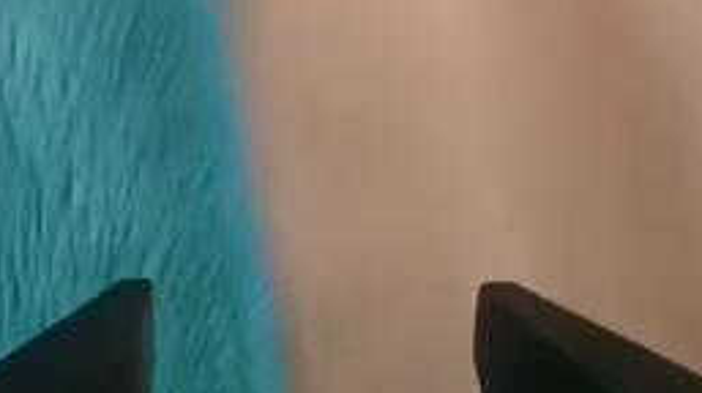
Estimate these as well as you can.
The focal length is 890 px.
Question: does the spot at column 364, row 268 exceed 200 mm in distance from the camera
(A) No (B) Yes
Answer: A

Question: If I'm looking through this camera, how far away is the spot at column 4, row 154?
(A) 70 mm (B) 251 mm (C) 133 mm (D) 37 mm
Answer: C

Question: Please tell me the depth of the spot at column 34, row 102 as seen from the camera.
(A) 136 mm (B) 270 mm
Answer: A

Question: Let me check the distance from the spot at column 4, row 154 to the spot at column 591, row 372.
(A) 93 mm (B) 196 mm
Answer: A

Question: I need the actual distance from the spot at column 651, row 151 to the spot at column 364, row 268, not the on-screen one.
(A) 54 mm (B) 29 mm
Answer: A

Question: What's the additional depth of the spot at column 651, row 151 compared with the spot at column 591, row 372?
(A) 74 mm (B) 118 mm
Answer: A

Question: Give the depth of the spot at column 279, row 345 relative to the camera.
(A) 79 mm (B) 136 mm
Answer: B

